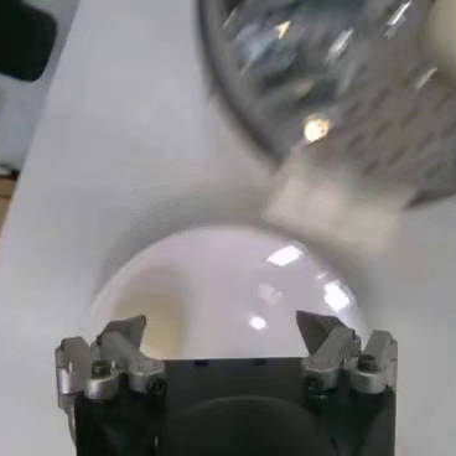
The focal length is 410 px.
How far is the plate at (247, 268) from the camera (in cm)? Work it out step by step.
True span ≈ 27.3 cm
Opposite edges: (98, 293), (348, 289)
Span in the image = √((348 - 98)² + (293 - 289)²) = 250 px
Distance = focal length × true span / span in the image = 410 × 27.3 / 250 = 44.8 cm
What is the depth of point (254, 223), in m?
0.46
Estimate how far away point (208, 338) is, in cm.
45.2
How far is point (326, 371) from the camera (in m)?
0.15
